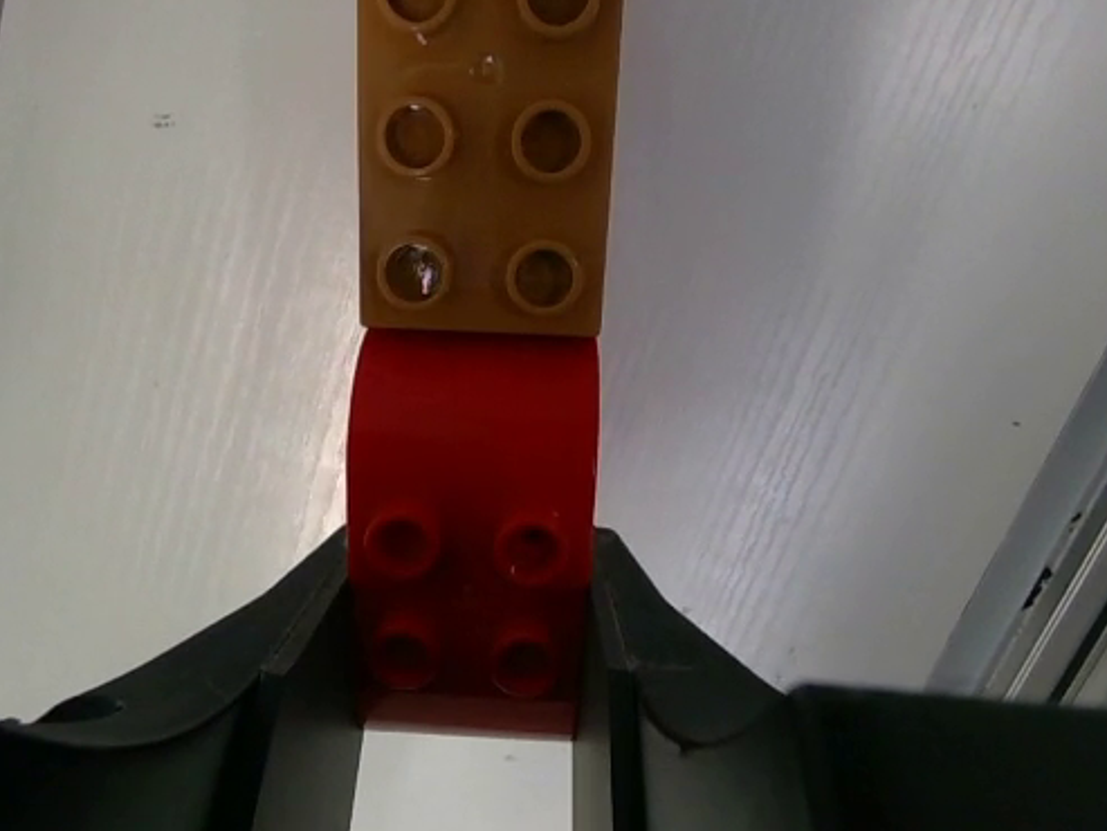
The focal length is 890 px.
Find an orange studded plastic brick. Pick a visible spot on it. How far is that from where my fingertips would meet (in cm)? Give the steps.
Where the fingertips would meet: at (458, 551), depth: about 14.9 cm
Orange studded plastic brick: at (490, 7), depth: about 10.3 cm
Forward = object depth - fingertip depth = 10.3 - 14.9 = -4.6 cm
Right of the fingertips: about 0.6 cm
Down from the fingertips: about -6.9 cm
Total distance = sqrt(forward^2 + right^2 + down^2) = sqrt((-4.6)^2 + 0.6^2 + (-6.9)^2) = 8.3 cm
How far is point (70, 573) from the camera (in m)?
0.203
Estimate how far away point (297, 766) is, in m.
0.089
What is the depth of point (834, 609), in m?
0.199
